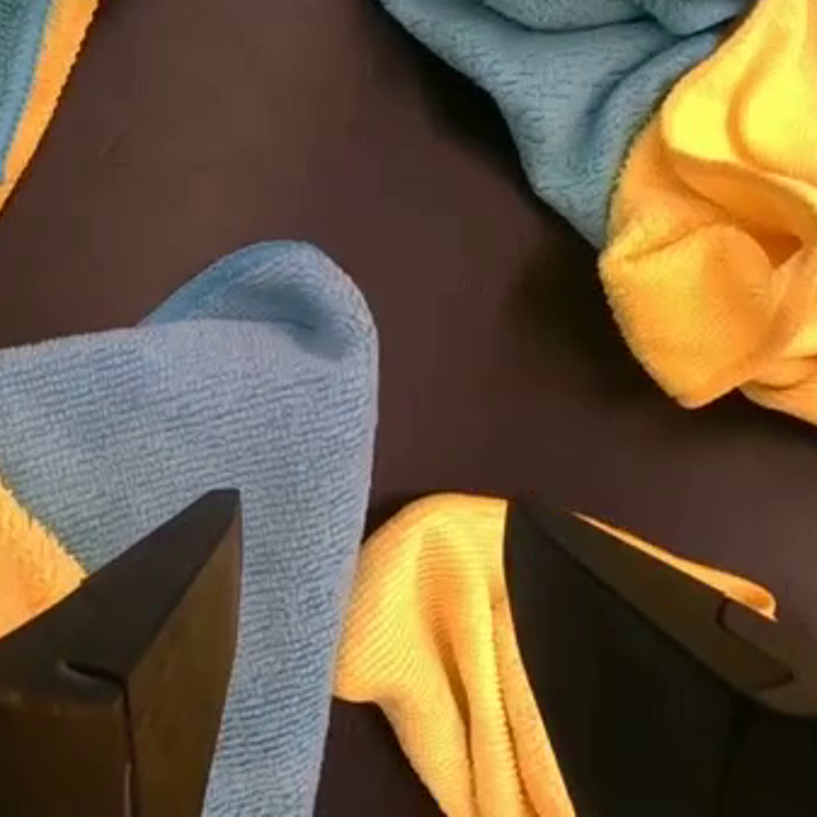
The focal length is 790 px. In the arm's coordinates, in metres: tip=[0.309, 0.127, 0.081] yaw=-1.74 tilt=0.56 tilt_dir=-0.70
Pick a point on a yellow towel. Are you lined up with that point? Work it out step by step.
Yellow towel: pixel (461, 636)
Where the gripper would land: (276, 506)
Gap right in the picture ≈ 0.052 m
Gap up in the picture ≈ -0.033 m
Picture right, in the arm's axes = (cos(yaw), sin(yaw)) = (cos(-1.74), sin(-1.74)) = (-0.168, -0.986)
Picture up, in the arm's axes = (-sin(yaw), cos(yaw)) = (0.986, -0.168)
Move = gap right × picture right + gap up × picture up = 0.052 × (-0.168, -0.986) + (-0.033) × (0.986, -0.168) = (-0.041, -0.046) m
Target = tip + move = (0.309, 0.127) + (-0.041, -0.046) = (0.268, 0.081) m
Distance to move = √((-0.041)² + (-0.046)²) = 0.062 m
Lined up (within 0.02 m)? 0.062 ≥ 0.02, so no
